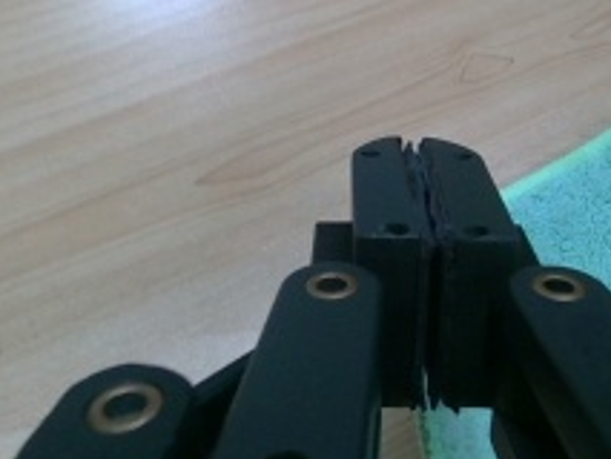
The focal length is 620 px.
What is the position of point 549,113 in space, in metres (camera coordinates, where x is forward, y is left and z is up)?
(0.267, -0.109, 0.052)

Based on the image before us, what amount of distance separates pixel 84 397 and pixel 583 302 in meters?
0.056

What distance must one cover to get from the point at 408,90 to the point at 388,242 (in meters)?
0.197

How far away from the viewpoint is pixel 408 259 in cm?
8.7

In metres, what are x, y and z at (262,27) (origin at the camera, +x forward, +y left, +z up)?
(0.284, 0.019, 0.093)

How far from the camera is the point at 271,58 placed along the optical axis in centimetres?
27.5

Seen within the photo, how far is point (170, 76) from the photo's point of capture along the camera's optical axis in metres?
0.268

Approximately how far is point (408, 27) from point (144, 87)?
0.406 feet

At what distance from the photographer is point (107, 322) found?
21.4 cm

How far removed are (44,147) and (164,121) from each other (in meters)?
0.045

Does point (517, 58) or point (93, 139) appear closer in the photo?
point (93, 139)

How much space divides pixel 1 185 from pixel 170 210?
2.44 inches

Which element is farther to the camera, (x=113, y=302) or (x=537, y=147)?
(x=537, y=147)

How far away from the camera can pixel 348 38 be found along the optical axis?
0.931 ft

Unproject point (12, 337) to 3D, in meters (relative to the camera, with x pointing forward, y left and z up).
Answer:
(0.211, 0.093, -0.034)

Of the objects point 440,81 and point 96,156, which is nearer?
point 96,156

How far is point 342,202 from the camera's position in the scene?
240mm

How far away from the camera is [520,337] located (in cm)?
7.1

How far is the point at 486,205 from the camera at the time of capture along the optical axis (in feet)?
0.306

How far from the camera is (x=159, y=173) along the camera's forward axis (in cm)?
24.3

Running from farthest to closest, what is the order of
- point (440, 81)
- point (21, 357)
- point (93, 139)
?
1. point (440, 81)
2. point (93, 139)
3. point (21, 357)

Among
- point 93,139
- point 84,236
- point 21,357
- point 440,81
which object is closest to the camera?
point 21,357

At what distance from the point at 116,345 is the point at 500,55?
20.7 centimetres
